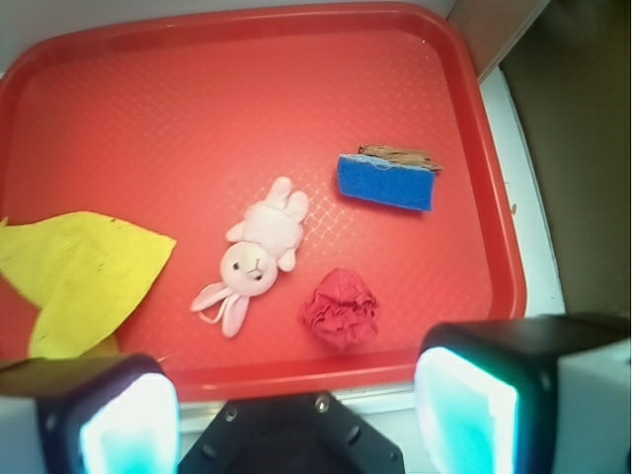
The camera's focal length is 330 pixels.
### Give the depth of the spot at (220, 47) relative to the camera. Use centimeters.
27.0

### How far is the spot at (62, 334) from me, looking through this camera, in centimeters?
18.1

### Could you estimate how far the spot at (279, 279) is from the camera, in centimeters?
23.5

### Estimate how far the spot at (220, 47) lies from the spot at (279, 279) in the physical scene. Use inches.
8.0

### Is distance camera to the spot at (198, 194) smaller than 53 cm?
Yes.

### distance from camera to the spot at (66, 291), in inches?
7.9

